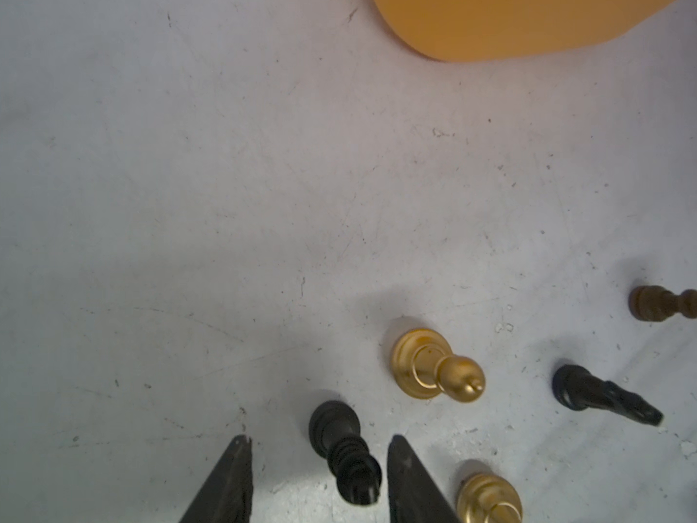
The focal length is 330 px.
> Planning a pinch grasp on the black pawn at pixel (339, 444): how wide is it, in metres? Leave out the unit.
0.014
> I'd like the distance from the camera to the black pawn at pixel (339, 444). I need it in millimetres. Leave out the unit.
105
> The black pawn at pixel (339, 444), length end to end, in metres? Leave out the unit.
0.037
